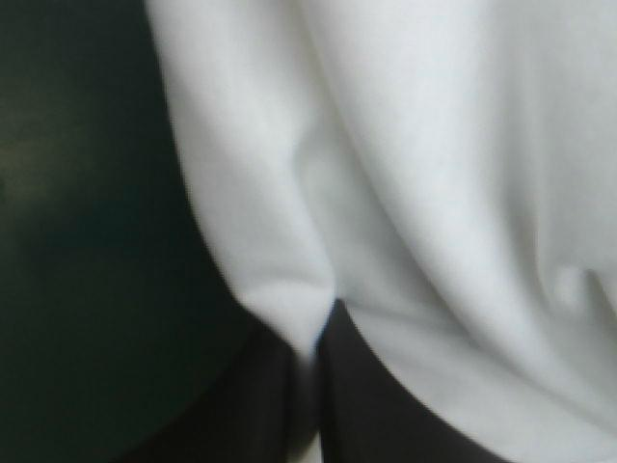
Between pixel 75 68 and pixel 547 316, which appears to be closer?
pixel 75 68

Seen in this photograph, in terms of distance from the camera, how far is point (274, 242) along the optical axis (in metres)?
0.103

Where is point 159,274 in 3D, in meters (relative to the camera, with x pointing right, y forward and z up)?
(-0.032, 0.106, -0.015)

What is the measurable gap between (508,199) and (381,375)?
0.173ft

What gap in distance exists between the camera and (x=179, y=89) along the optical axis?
0.299ft

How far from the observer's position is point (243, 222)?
10.1 cm

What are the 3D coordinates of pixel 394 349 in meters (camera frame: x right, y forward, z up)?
(0.023, 0.121, -0.036)

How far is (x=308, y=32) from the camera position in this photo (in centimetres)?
8.9

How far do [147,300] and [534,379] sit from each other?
101 millimetres

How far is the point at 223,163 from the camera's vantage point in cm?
9.6

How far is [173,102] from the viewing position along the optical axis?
0.092 metres

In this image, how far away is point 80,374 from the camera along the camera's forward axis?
0.112 m

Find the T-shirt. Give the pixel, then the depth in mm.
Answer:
(434, 174), 102 mm

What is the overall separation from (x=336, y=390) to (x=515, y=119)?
0.068m

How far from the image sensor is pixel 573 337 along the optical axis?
0.405ft

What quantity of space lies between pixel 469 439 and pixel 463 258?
52 mm

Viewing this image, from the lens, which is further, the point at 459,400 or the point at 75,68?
the point at 459,400
